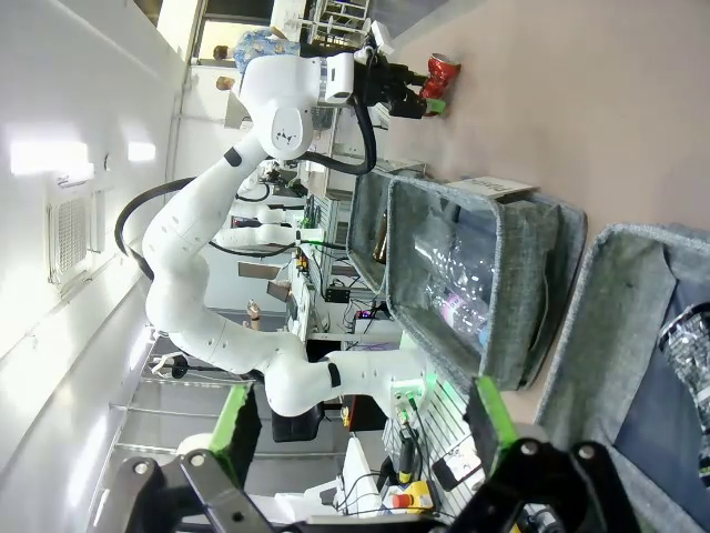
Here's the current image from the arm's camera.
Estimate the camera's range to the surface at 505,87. 49.9cm
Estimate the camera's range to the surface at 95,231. 290.2cm
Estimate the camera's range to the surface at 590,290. 26.8cm
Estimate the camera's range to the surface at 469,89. 59.5cm
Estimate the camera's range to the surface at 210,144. 500.7cm
